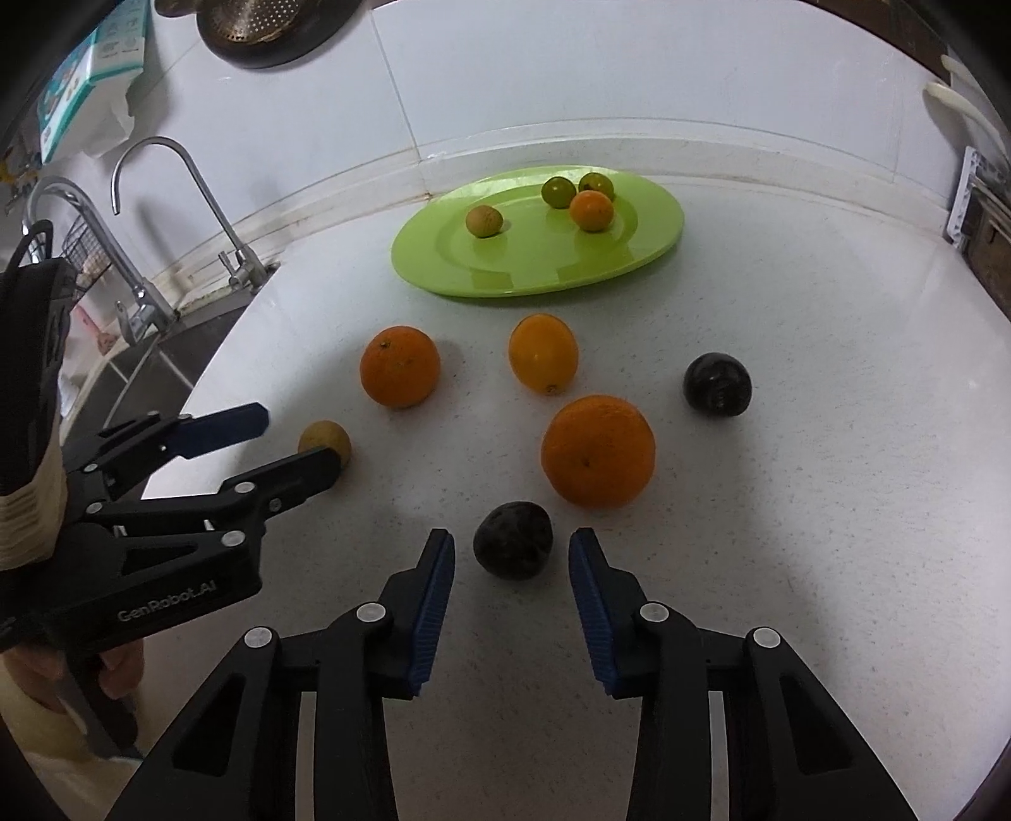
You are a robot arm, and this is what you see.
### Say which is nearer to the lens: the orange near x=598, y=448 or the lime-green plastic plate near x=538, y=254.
orange

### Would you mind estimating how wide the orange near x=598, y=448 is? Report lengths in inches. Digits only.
1.5

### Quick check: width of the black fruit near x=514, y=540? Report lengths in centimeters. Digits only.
2.7

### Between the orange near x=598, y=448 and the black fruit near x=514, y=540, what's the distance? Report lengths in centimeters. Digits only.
4.0

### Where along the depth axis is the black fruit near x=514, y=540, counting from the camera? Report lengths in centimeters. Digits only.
12.2

